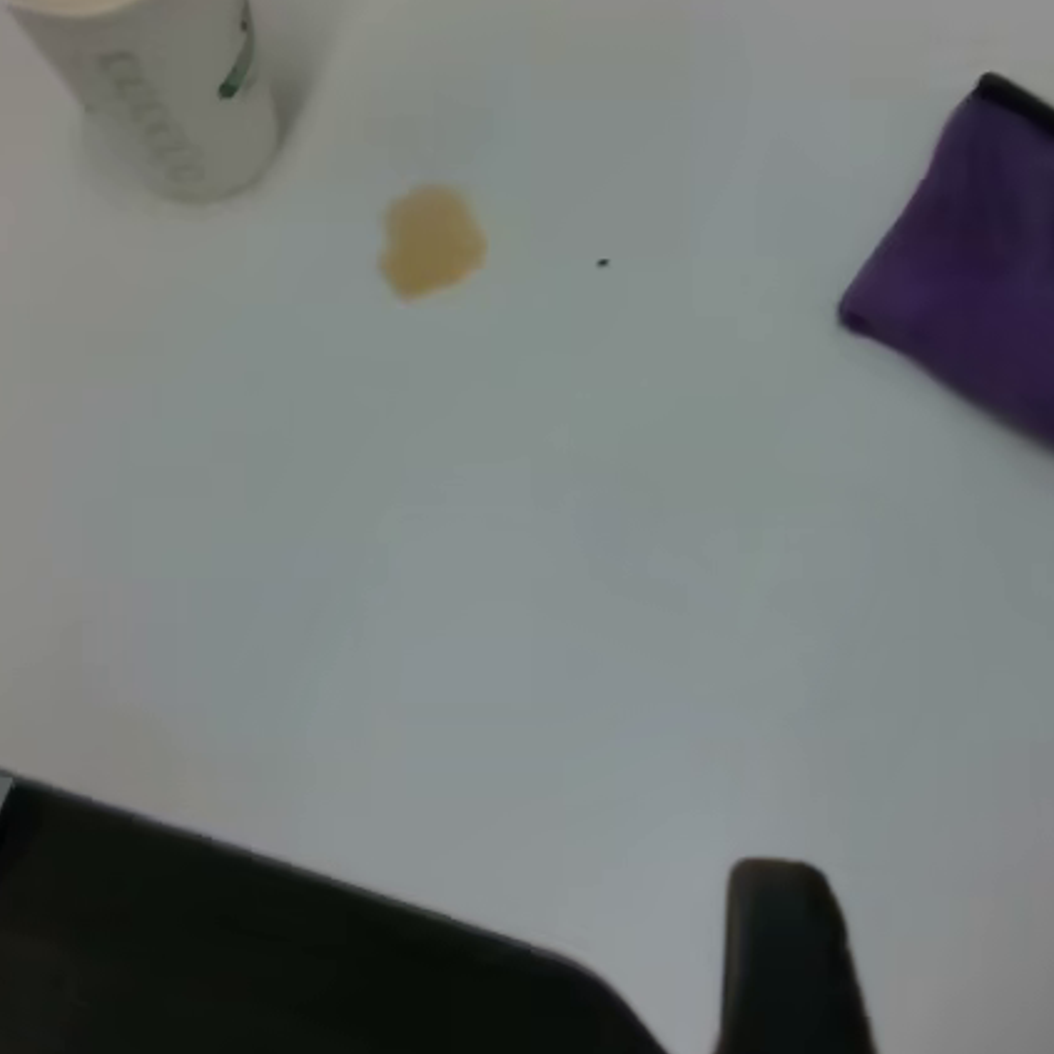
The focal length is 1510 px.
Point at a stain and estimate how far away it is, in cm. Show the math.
Position in the image: (434, 232)
Endpoints: (382, 265), (472, 216)
Span in pixels = √((472 - 382)² + (265 - 216)²) = 102 px
Physical span ≈ 3.8 cm
Distance = focal length · physical span / span in pixels = 1510 · 3.8 / 102 = 56.3 cm
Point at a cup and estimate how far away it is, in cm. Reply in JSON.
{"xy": [140, 21], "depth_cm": 48.0}
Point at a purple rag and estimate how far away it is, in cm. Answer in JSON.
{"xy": [1037, 270], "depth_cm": 52.4}
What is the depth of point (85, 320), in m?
0.567
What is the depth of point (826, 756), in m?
0.478
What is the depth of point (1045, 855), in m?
0.460
